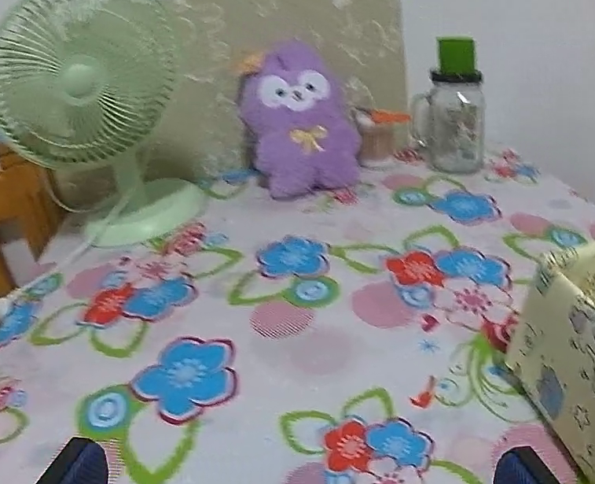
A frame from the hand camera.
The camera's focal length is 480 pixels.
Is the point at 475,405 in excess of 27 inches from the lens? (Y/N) N
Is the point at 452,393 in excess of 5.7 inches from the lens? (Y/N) Y
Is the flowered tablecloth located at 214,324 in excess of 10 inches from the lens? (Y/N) Y
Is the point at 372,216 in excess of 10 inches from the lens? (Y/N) Y
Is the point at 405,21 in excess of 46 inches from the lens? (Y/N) N
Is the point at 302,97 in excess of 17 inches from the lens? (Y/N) Y
